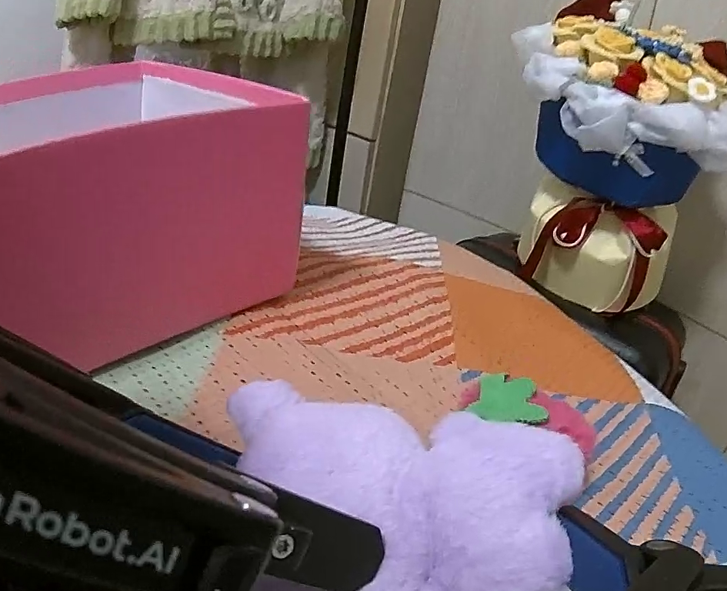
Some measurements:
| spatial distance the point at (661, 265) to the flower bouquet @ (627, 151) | 7.5 inches |
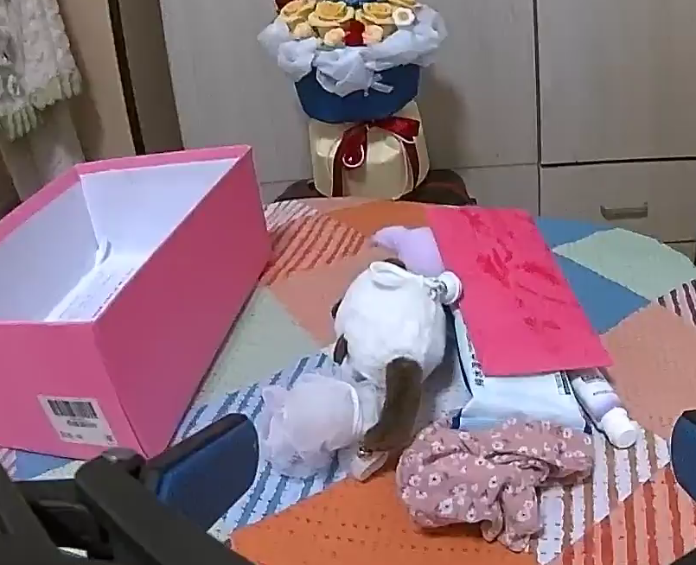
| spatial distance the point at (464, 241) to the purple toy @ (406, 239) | 1.9 inches |
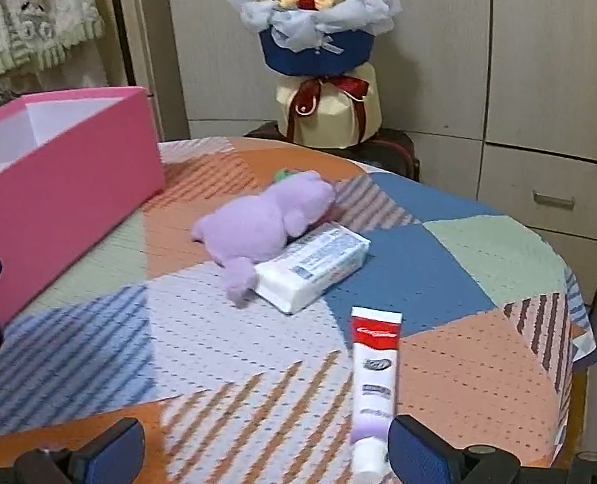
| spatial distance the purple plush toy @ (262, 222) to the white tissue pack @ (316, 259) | 1.8 inches |
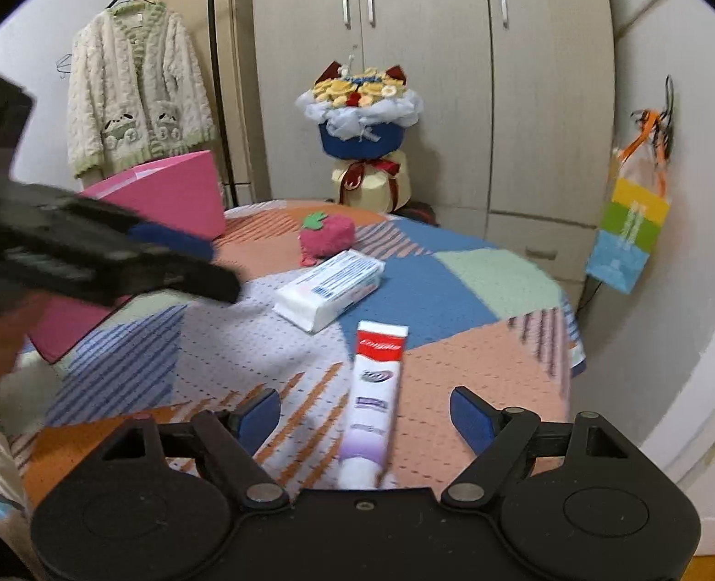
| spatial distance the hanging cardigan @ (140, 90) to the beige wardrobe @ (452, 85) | 39.7 inches |
